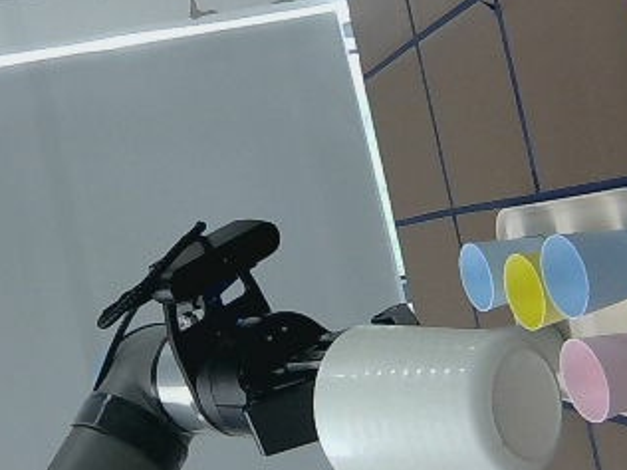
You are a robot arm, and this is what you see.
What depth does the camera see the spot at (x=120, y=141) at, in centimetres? 252.4 cm
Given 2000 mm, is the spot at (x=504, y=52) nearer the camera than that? yep
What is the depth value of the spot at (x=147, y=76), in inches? 100.4 in
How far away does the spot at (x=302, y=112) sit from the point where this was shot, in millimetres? 2657 mm
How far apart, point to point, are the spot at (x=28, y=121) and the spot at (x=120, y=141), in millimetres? 252 mm
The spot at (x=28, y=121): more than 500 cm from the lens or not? nope
